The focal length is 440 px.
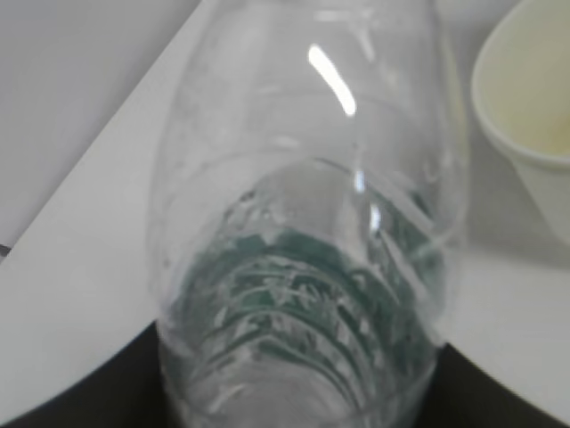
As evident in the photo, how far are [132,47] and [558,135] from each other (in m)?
0.350

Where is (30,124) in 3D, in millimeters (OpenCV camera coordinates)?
(-207, -61, 359)

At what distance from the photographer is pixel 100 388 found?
2.92 inches

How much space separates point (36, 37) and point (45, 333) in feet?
0.739

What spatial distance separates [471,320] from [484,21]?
0.651ft

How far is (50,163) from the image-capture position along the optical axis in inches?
15.02

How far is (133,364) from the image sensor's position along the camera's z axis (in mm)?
82

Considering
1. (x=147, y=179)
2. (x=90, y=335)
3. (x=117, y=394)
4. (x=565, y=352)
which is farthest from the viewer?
(x=147, y=179)

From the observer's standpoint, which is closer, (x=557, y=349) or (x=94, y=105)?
(x=557, y=349)

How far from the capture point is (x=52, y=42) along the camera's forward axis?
35.3cm

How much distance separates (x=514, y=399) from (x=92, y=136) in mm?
403

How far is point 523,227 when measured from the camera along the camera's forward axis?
0.722 ft

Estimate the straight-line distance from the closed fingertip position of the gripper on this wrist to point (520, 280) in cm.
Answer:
14.1

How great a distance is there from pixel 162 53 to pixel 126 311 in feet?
0.845

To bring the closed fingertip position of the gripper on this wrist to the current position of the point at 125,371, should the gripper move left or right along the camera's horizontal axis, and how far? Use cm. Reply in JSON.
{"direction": "left", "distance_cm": 3.1}

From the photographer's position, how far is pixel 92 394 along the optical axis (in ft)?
0.237

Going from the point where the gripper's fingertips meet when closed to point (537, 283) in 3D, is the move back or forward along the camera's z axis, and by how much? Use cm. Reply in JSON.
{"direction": "forward", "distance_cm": 8.5}

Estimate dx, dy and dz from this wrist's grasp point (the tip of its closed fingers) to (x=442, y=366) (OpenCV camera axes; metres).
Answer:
(0.028, 0.000, -0.036)

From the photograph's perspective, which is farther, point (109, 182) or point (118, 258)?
point (109, 182)

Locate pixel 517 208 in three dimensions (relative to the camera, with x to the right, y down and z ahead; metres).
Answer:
(0.119, 0.005, 0.226)

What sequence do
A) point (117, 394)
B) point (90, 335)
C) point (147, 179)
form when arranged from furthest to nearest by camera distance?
point (147, 179), point (90, 335), point (117, 394)

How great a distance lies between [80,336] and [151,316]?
0.061 meters

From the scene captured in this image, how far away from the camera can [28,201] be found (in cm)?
37.8

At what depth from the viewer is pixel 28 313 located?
13.49 inches

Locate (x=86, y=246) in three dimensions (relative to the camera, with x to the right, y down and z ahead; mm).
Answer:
(-158, 38, 352)

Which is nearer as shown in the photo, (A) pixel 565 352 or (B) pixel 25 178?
(A) pixel 565 352

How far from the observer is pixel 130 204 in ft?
1.162
